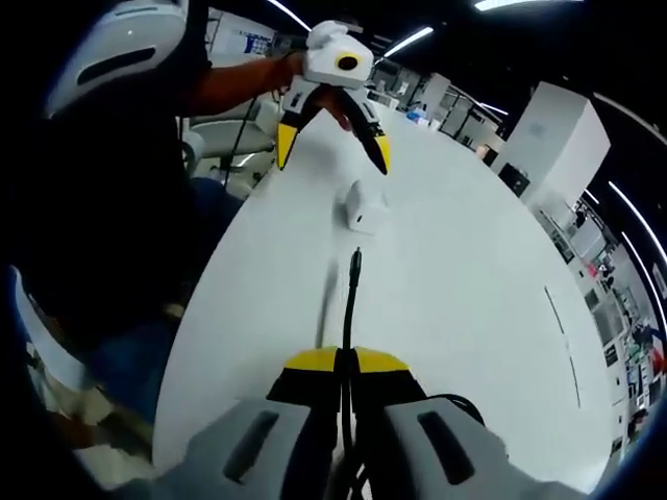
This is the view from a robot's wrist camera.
[request] Find out if point (371, 231) is farther than 470 millimetres from the camera
True or false?
[reply] false
[request] Given 600 millimetres, is point (235, 85) nearer the camera than that? True or false?
[reply] true
[request] Pick the farther one: point (279, 351) or point (395, 164). Reply in plain English.
[reply] Farther: point (395, 164)
[request] What depth does the camera see point (244, 374) at? Reply in plain English.
[reply] Estimated at 106 millimetres.
[request] Point (338, 159): more than 670 millimetres from the lens or not? True or false?
[reply] false
[request] does the camera sit more than 86 millimetres from point (254, 213)
True or false?
[reply] true
